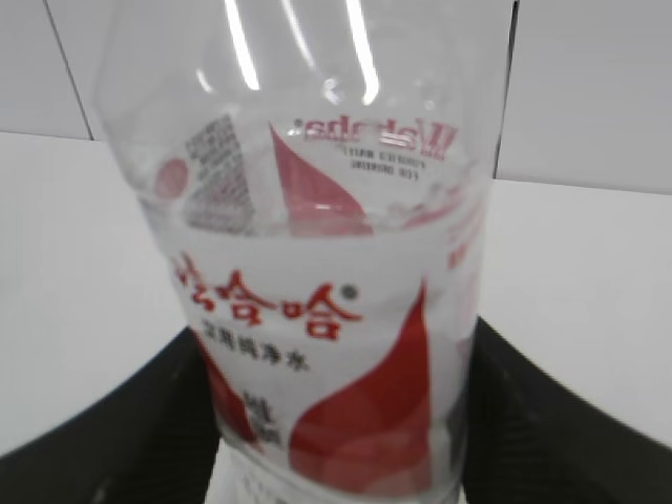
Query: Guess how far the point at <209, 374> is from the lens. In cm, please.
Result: 9.7 cm
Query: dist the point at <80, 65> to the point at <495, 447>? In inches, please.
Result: 20.4 in
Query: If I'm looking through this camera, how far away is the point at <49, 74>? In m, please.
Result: 0.502 m
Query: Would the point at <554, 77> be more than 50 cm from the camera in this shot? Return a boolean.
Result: False
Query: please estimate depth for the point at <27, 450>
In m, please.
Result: 0.068 m
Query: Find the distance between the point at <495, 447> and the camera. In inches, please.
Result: 3.2 in
